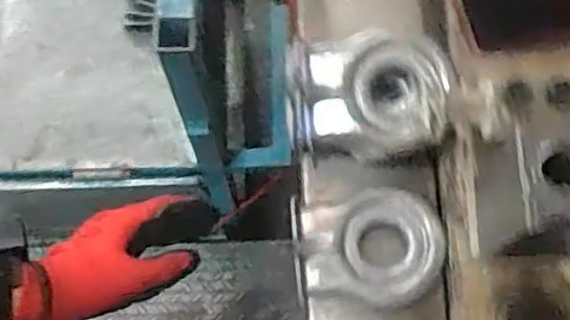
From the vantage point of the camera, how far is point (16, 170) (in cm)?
105.5

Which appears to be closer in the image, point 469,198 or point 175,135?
point 469,198

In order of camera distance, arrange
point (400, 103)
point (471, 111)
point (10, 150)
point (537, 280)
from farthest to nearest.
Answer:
1. point (10, 150)
2. point (400, 103)
3. point (537, 280)
4. point (471, 111)

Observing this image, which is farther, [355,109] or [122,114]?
[122,114]

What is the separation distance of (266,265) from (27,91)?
49.2cm

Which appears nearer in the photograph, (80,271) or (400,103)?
(80,271)

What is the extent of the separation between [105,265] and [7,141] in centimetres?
60.6

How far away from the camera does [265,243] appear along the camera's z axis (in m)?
1.31

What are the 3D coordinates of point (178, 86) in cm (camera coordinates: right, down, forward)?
(-12.3, -8.5, 85.4)

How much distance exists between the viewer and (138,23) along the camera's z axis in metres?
1.08

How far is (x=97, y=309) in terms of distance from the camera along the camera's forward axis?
1.736 ft

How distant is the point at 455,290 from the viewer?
56.9cm

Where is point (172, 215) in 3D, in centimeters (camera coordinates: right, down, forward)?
(-8.6, 4.3, 56.7)

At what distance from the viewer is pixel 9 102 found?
42.61 inches

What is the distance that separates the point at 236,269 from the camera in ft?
4.27

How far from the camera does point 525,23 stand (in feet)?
2.17

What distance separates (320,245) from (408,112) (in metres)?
0.13

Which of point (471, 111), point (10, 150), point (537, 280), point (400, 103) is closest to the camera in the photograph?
point (471, 111)

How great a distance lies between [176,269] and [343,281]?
132 millimetres

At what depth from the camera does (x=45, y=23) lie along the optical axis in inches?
43.91

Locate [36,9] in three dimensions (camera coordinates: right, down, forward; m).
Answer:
(-0.374, -0.228, 1.122)

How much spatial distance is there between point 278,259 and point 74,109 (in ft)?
1.45

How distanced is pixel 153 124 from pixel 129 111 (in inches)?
1.65
